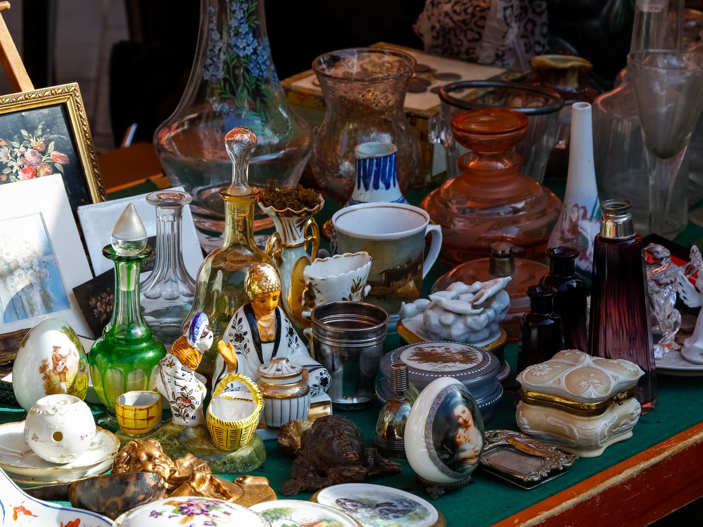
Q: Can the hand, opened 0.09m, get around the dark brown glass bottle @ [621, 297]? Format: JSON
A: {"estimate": true}
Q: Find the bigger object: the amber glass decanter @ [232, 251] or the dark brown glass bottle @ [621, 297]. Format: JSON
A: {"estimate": "amber glass decanter"}
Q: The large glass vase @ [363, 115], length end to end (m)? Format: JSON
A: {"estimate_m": 0.17}
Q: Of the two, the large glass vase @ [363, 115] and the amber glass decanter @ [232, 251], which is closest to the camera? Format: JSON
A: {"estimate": "amber glass decanter"}
